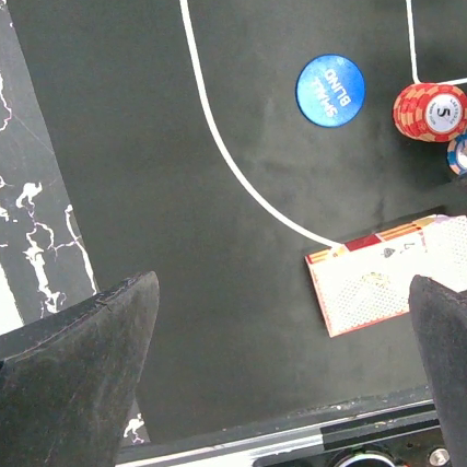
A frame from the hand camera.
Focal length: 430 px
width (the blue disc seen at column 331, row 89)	5 centimetres
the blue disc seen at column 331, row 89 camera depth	30 centimetres
